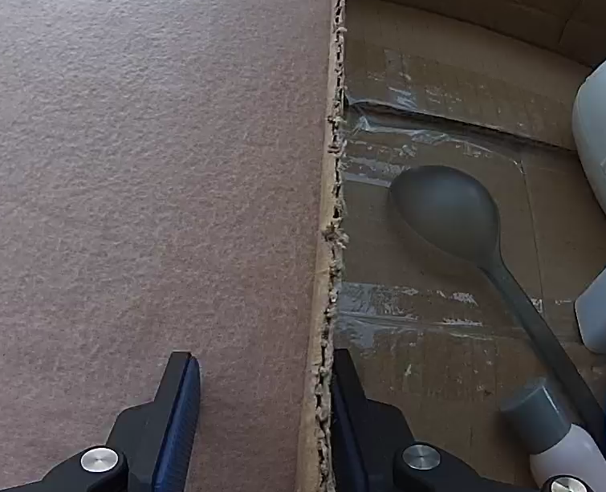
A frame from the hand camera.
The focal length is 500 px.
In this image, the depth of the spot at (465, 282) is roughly 152 mm.
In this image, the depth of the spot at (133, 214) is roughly 146 mm.
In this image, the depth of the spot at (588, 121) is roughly 166 mm.
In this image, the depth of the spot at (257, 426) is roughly 124 mm.
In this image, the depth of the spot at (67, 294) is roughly 130 mm.
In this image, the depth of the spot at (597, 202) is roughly 182 mm.
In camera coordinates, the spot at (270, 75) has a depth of 184 mm.
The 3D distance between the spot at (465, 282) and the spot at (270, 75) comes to 106 mm.
